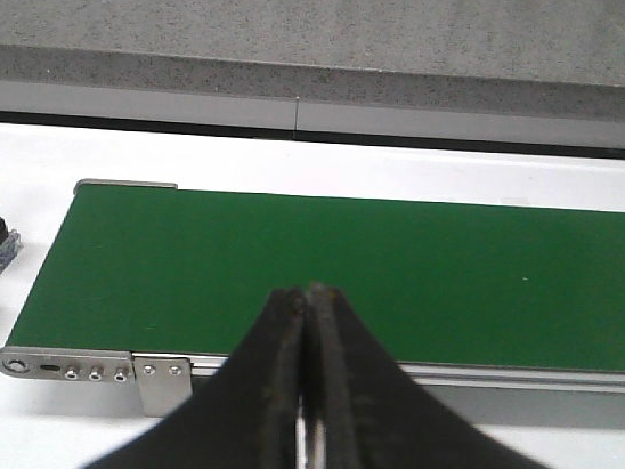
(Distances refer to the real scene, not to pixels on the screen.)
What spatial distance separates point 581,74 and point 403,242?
0.305 meters

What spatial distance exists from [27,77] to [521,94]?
1.644 ft

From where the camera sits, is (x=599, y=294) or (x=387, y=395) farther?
(x=599, y=294)

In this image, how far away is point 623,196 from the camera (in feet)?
1.938

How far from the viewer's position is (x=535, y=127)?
59.6cm

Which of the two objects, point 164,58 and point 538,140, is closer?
point 164,58

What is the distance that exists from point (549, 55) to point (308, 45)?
258mm

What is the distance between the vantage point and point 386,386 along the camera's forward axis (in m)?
0.078

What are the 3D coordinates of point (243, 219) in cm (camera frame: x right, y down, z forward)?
(-5.3, -1.1, 42.6)

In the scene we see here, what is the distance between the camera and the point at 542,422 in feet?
1.337

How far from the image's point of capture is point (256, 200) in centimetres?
44.2

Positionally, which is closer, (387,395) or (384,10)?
(387,395)

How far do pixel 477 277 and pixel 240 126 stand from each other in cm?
32.3

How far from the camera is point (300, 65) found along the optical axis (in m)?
0.545

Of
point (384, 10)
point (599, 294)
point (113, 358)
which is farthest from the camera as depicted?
point (384, 10)

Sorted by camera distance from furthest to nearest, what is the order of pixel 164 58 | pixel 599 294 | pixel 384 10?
1. pixel 384 10
2. pixel 164 58
3. pixel 599 294

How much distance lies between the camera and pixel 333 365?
0.084 meters

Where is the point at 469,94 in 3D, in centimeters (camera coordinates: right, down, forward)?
(16.0, -14.3, 56.7)

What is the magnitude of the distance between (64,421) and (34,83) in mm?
358

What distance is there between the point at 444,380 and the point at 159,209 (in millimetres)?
237

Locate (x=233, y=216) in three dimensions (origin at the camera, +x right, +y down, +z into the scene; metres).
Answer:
(-0.061, -0.014, 0.428)

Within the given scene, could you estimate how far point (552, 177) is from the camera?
1.984 feet

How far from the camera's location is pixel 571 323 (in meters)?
0.383
